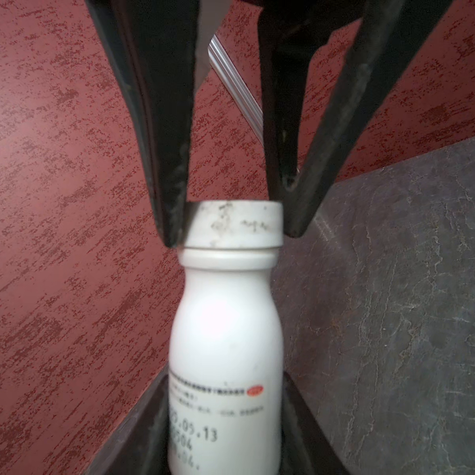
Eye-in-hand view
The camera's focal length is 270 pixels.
Input: Suppose you tipped the photo onto its side so its top edge faced right. Which of the white cap near 236,223 or the white bottle near 226,342 would sit nearer the right edge?
Output: the white cap
Input: Working up from the photo's lower edge, would the white cap near 236,223 be met sooner than the white bottle near 226,342?
Output: no
